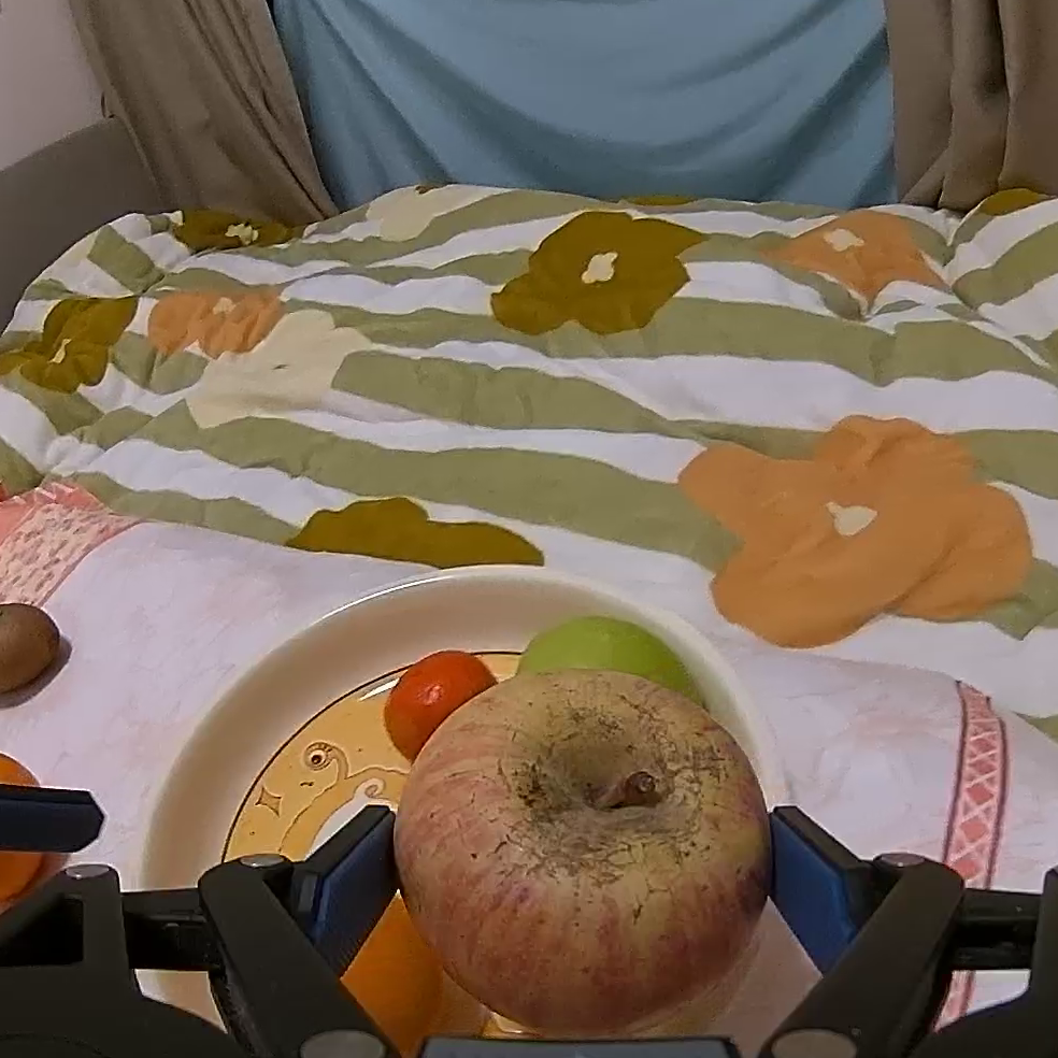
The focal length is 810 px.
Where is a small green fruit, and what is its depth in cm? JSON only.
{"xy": [596, 644], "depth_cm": 22.3}
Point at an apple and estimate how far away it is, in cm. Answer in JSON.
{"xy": [584, 839], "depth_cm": 11.3}
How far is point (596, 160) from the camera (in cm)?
127.2
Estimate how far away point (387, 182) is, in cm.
143.5
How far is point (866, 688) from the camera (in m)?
0.270
